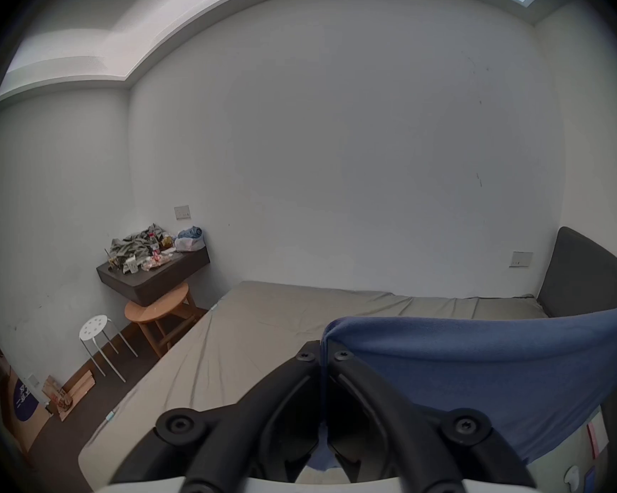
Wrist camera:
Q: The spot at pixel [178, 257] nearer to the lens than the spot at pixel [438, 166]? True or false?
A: false
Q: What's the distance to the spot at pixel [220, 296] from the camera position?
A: 1.477 m
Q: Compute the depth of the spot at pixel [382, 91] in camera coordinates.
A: 0.689 m
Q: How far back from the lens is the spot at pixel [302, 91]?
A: 0.789 m
